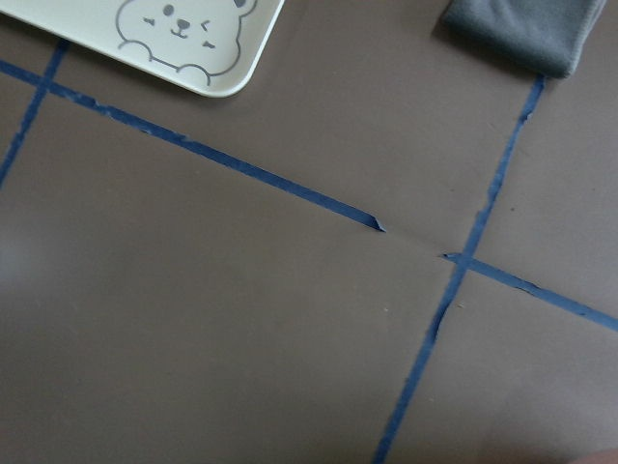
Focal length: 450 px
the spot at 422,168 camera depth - 0.387 meters
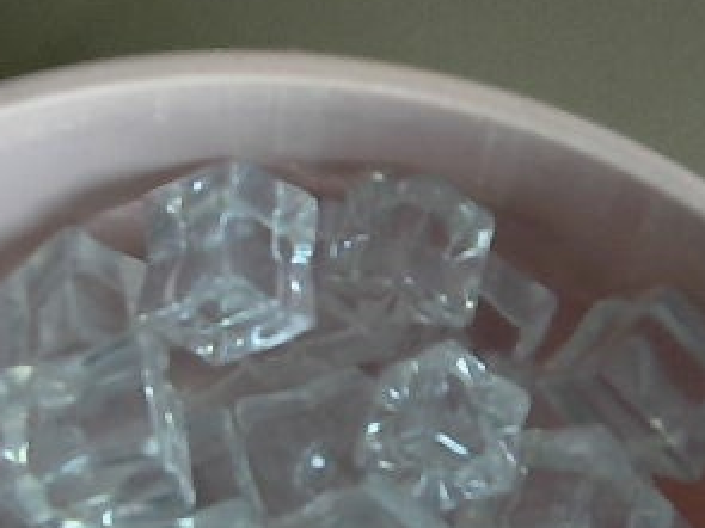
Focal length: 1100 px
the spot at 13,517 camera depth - 0.173 meters
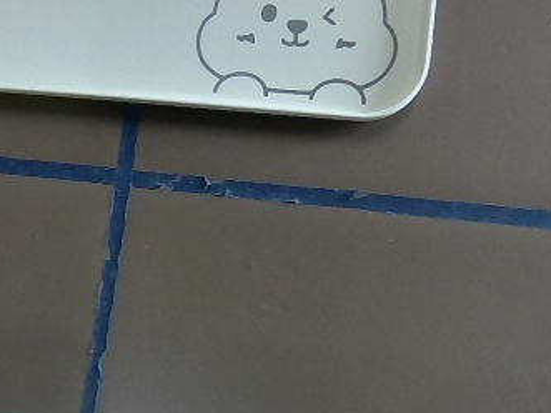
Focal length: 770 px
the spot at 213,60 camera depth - 0.443 meters
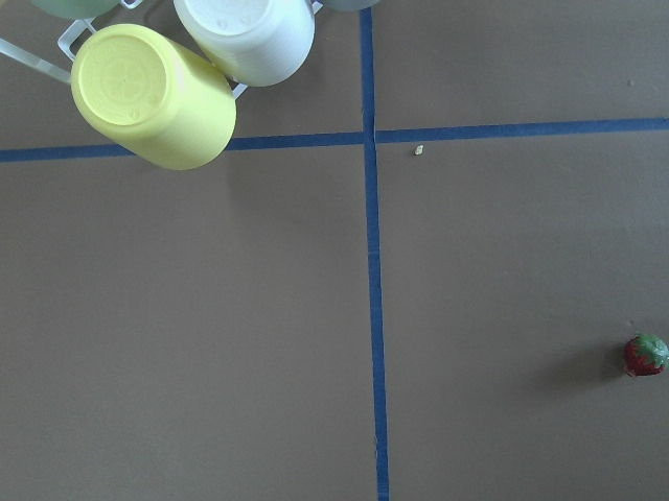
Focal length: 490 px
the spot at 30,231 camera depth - 0.405 meters
